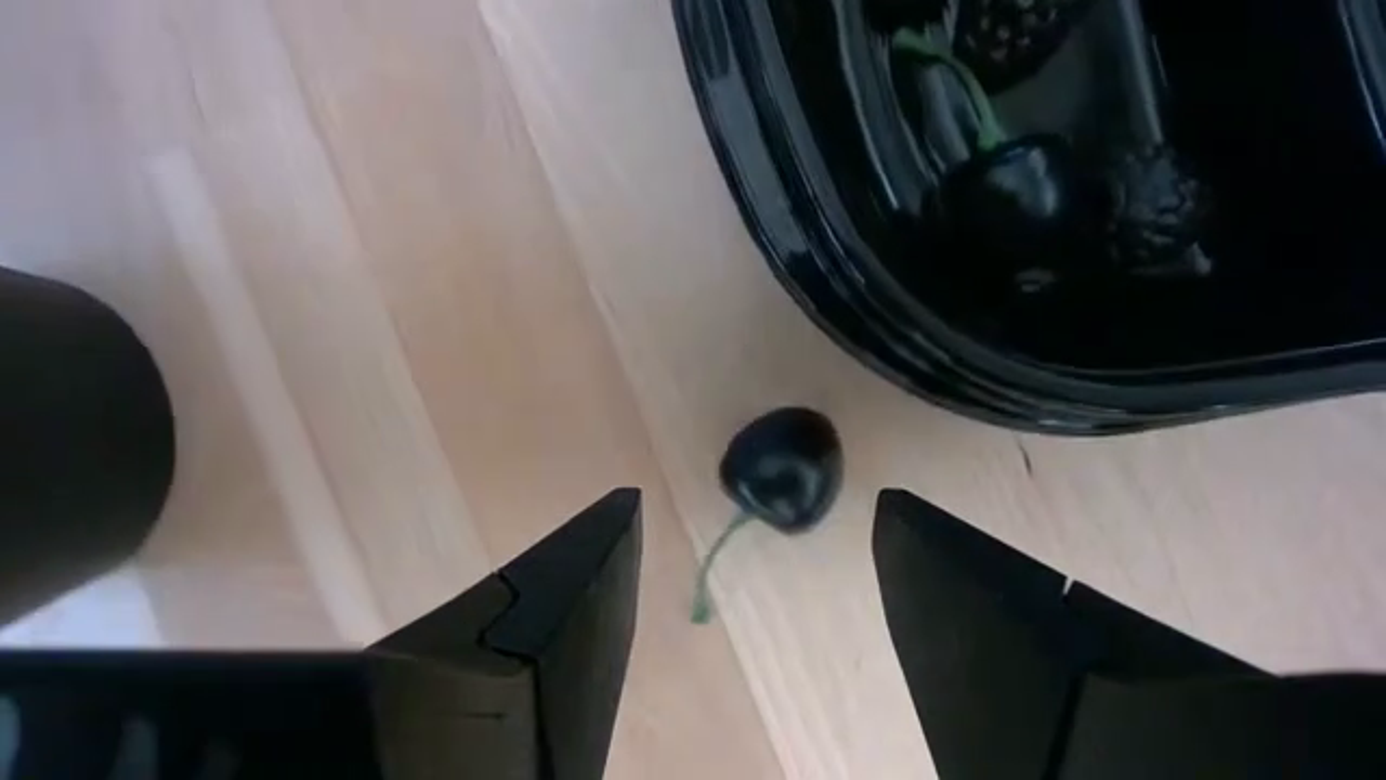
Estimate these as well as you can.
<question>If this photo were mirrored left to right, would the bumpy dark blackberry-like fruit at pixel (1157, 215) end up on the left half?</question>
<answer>yes</answer>
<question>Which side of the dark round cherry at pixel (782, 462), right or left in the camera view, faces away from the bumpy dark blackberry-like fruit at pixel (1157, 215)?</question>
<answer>left</answer>
